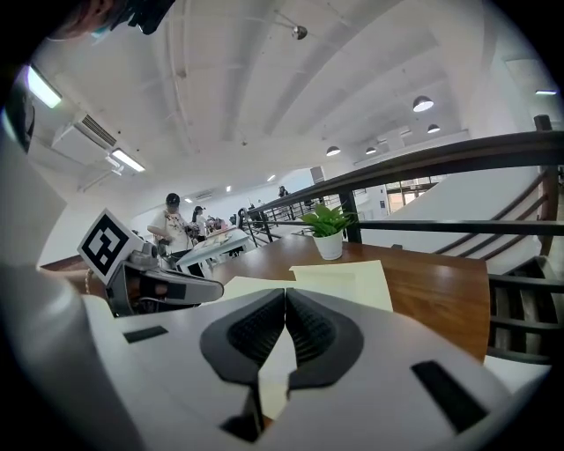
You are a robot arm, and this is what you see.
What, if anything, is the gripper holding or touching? The black-tipped gripper does not appear to be holding anything firmly, although pale yellow paper lies just beyond and beneath its fingers.
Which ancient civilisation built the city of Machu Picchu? The Inca civilisation
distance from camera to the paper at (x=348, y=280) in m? 0.28 meters
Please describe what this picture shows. A wide-angle view from a gripper with dark fingers shows a wooden surface with pale yellow paper and a potted plant beside a dark railing, in a bright white interior with several people in the background.
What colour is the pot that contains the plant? The pot is white.
